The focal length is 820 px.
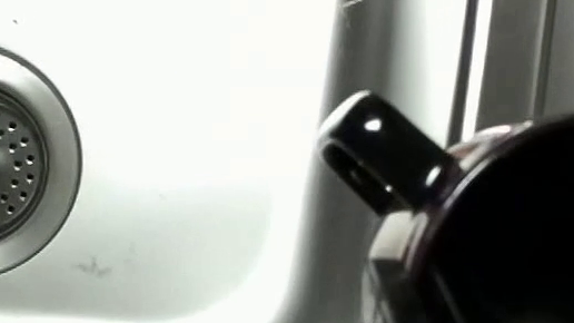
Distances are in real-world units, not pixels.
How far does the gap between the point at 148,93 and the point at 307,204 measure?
99mm

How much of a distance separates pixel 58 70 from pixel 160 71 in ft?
0.17

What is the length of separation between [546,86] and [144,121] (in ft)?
0.67

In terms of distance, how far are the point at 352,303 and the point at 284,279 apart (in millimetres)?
38

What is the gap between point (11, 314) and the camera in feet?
1.33

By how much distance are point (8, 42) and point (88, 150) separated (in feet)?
0.22

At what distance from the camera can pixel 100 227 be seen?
1.354 feet

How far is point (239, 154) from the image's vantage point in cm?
42.2

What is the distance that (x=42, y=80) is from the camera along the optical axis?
0.41 meters

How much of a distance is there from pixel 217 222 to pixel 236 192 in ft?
0.06

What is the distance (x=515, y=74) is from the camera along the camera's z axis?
0.29 m

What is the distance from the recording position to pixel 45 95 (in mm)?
414

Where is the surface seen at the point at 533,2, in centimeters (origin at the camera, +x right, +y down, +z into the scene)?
(8.5, -5.4, 29.4)

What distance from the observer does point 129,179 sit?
1.365ft

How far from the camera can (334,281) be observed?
421 mm

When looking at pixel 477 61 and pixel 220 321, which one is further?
pixel 220 321

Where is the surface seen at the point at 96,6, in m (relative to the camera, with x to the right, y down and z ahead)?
(-0.097, -0.078, 0.420)

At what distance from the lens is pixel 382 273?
15.9 cm

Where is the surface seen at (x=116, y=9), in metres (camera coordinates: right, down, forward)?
(-0.087, -0.076, 0.421)

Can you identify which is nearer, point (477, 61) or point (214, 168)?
point (477, 61)
